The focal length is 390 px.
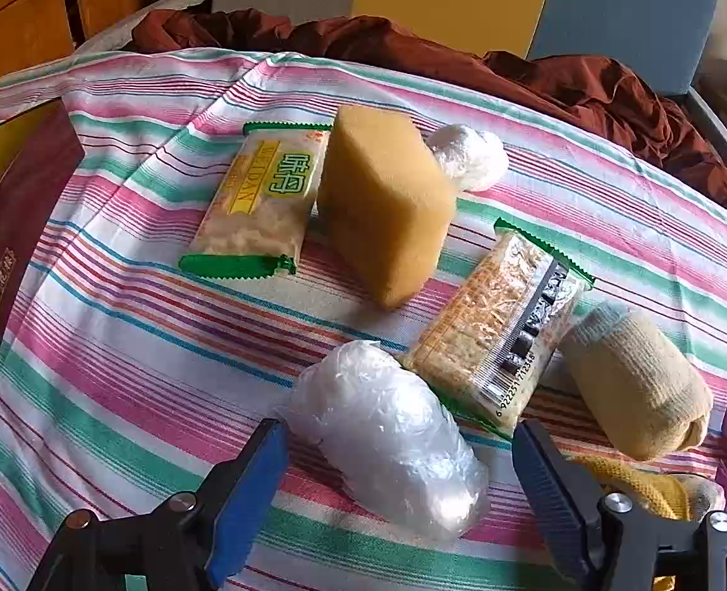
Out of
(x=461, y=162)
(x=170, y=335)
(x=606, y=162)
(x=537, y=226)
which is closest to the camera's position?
(x=170, y=335)

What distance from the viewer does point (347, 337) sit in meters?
0.160

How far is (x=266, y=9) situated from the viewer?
703 millimetres

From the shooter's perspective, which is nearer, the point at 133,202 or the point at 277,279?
the point at 277,279

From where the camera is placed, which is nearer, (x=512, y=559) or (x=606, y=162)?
(x=512, y=559)

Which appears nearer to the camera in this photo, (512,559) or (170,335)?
(512,559)

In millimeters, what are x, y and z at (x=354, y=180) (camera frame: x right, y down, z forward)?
(-4, -44, 147)

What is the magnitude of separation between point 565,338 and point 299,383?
0.352 feet

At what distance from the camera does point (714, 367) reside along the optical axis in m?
0.166

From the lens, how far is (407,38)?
0.979 ft

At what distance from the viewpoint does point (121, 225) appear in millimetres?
190

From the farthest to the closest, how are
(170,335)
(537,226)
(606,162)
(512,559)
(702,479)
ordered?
(606,162)
(537,226)
(170,335)
(512,559)
(702,479)

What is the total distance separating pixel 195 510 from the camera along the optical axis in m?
0.070

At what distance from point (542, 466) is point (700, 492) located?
0.066m

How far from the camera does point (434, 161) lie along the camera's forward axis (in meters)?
0.149

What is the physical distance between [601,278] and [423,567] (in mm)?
179

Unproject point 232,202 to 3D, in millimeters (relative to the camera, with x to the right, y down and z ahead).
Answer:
(-61, -43, 171)

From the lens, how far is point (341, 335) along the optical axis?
0.160 m

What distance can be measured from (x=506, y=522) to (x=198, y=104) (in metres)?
0.328

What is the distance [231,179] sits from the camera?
0.180 metres

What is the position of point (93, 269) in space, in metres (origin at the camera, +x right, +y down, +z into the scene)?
(-0.147, -0.016, 0.174)

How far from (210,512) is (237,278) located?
0.118 meters

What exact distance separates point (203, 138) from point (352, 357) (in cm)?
20.4
